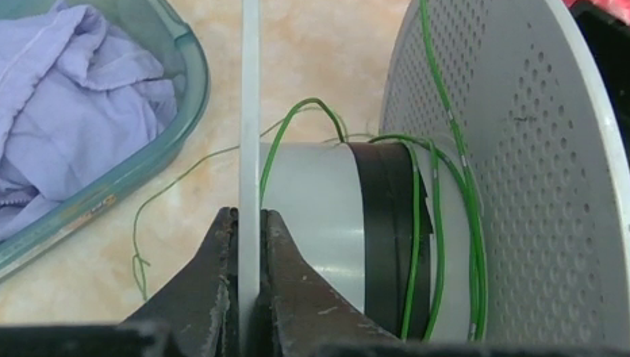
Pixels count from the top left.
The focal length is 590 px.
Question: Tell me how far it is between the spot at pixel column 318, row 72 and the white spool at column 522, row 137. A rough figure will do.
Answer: 40 centimetres

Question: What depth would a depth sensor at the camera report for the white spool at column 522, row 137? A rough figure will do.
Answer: 14 centimetres

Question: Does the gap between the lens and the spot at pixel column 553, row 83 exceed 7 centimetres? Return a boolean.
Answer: True

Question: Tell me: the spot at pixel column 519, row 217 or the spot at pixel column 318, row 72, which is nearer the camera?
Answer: The spot at pixel column 519, row 217

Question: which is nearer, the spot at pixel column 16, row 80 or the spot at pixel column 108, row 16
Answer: The spot at pixel column 16, row 80

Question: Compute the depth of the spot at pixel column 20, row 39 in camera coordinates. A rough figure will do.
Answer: 44 centimetres

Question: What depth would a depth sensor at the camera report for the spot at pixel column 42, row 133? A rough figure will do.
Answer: 42 centimetres

